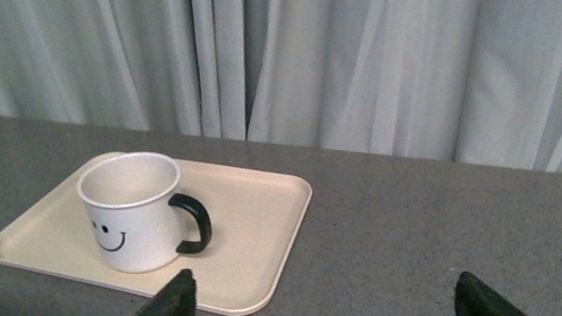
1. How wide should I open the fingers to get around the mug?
About 8.7cm.
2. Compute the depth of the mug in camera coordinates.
About 39.0cm.
